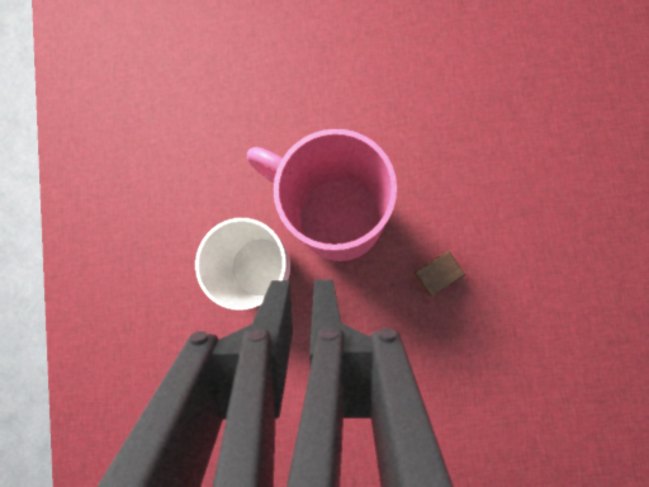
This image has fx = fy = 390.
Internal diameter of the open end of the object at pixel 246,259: 59 millimetres
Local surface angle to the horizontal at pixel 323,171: 90 degrees
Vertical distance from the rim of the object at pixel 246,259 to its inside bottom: 59 millimetres
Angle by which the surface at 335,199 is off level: 0 degrees
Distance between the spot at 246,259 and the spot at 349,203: 98 millimetres
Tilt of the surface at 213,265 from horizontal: 85 degrees
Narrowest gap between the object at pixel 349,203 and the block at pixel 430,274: 39 millimetres
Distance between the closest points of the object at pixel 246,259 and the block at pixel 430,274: 98 millimetres
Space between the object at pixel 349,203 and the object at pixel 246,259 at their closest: 11 millimetres
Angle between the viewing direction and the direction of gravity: 7 degrees
